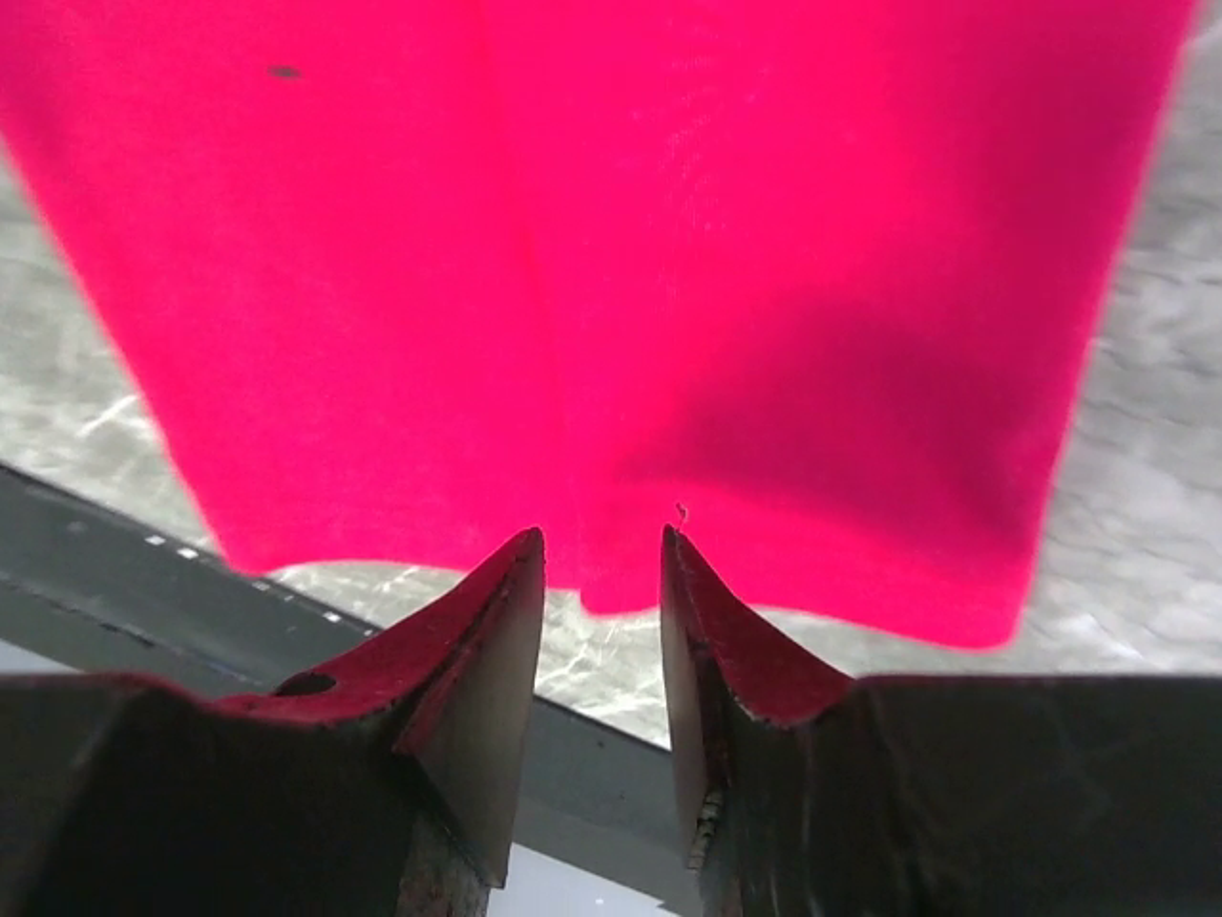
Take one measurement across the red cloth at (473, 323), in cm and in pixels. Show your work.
True size: about 22.2 cm
Endpoints: (105, 323), (1093, 323)
Size in the image = 1093 - 105 = 988 px
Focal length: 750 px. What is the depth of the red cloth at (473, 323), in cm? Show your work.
Distance = focal length * true size / size in the image = 750 * 22.2 / 988 = 16.9 cm
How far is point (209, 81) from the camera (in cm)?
14.2
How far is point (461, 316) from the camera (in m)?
0.166
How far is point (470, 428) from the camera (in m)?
0.185
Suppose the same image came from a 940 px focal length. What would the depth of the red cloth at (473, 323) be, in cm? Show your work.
Distance = focal length * true size / size in the image = 940 * 22.2 / 988 = 21.1 cm
